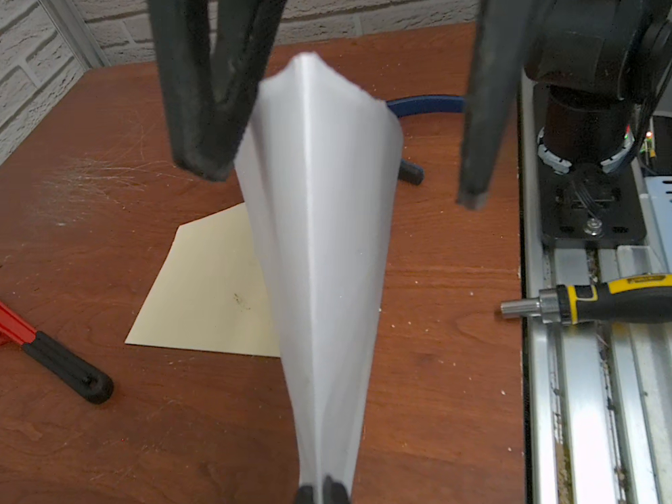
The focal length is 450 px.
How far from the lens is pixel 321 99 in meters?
0.076

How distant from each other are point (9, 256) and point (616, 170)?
631mm

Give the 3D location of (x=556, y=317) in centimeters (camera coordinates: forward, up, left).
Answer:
(31.8, -4.2, -15.0)

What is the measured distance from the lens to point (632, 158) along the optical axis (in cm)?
38.8

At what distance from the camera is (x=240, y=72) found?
100 mm

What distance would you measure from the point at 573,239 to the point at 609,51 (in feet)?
0.415

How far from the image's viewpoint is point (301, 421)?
8.8cm

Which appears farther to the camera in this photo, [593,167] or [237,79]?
[593,167]

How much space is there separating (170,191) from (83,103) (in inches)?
12.73

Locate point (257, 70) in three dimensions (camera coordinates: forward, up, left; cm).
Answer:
(10.6, 4.0, 1.9)

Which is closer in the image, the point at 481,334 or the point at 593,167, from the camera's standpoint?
the point at 481,334

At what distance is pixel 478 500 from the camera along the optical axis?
0.275 metres

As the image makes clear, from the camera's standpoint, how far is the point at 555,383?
0.312 metres

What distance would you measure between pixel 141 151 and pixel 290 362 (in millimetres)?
581

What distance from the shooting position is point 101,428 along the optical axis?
357mm

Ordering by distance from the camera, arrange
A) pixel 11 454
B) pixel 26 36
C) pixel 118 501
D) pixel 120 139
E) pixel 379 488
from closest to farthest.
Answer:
pixel 379 488, pixel 118 501, pixel 11 454, pixel 120 139, pixel 26 36

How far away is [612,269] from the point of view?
1.129ft
